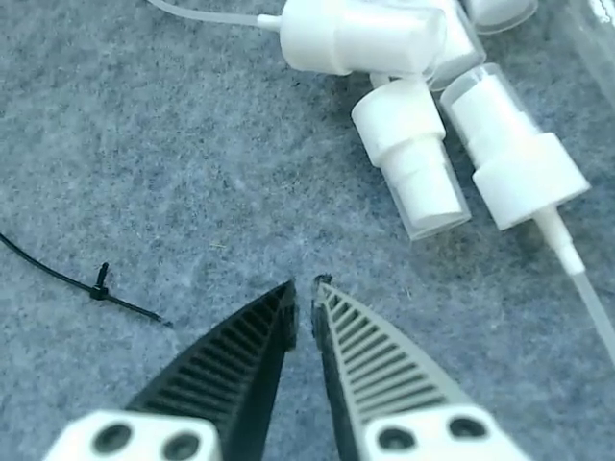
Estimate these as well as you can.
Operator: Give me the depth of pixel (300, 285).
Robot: 13.0 cm
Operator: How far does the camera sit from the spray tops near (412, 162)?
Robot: 11.1 cm
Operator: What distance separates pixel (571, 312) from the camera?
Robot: 11.0 cm
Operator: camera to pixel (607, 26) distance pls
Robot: 11.0 cm
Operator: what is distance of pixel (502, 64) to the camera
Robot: 11.7 cm
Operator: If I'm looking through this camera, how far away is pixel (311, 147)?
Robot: 13.0 cm
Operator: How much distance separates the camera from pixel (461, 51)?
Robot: 11.3 cm
